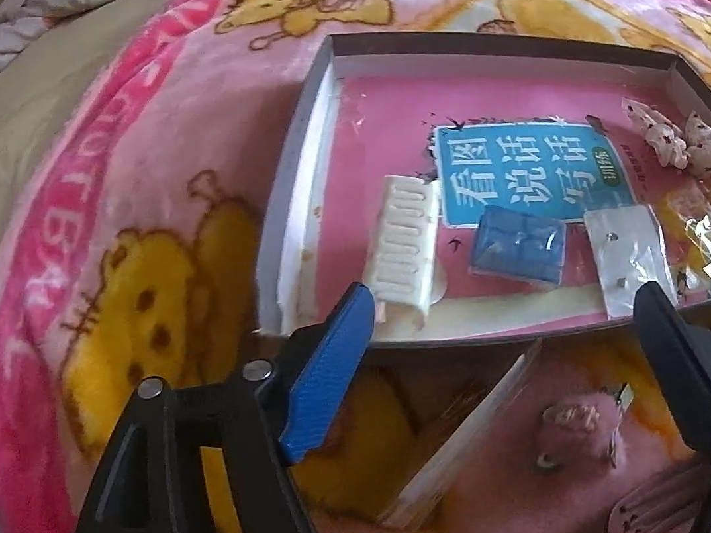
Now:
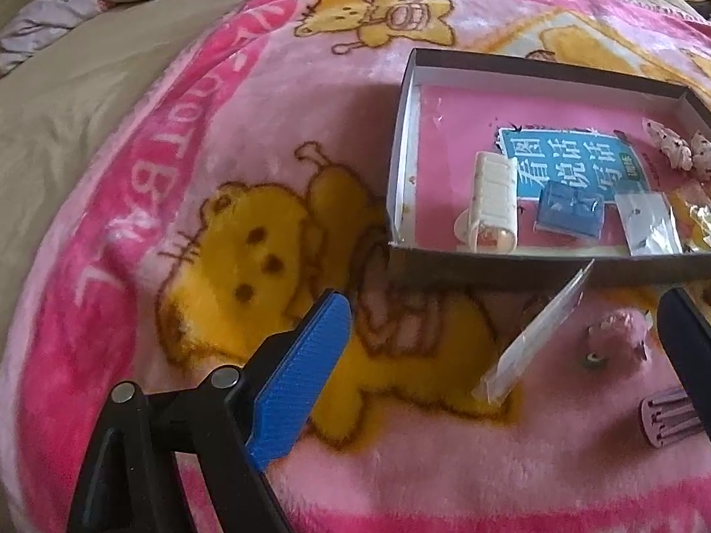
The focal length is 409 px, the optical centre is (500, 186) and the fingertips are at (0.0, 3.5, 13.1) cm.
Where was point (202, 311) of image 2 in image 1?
[97, 398]
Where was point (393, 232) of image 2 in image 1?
[262, 313]
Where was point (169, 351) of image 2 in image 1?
[79, 439]
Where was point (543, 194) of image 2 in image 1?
[480, 225]
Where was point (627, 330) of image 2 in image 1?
[589, 434]
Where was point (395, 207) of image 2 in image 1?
[282, 264]
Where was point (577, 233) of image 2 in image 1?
[528, 278]
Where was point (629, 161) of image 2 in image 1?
[605, 159]
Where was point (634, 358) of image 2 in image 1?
[598, 469]
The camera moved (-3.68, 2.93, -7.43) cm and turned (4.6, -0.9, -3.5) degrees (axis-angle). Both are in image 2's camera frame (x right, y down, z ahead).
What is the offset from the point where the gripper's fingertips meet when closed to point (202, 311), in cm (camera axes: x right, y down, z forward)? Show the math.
In image 1: (97, 398)
Lens distortion: too large to triangulate
Depth ≈ 16.6 cm
Right of the camera ≈ -15.8 cm
Down from the camera ≈ 6.6 cm
Offset = (right, down, depth) − fingertips = (-15.8, 6.6, 16.6) − (0.0, 3.5, 13.1) = (-15.8, 3.1, 3.5) cm
Is that point where the fingertips would close? no
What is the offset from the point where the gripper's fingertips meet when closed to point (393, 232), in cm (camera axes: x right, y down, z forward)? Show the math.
In image 1: (262, 313)
Lens distortion: too large to triangulate
Depth ≈ 20.1 cm
Right of the camera = (x − centre x) × depth / focal length = (393 − 500) × 20.1 / 409 = -5.3 cm
Down from the camera = (y − centre y) × depth / focal length = (232 − 186) × 20.1 / 409 = 2.3 cm
Offset = (right, down, depth) − fingertips = (-5.3, 2.3, 20.1) − (0.0, 3.5, 13.1) = (-5.3, -1.2, 7.0) cm
Is that point where the fingertips would close? no
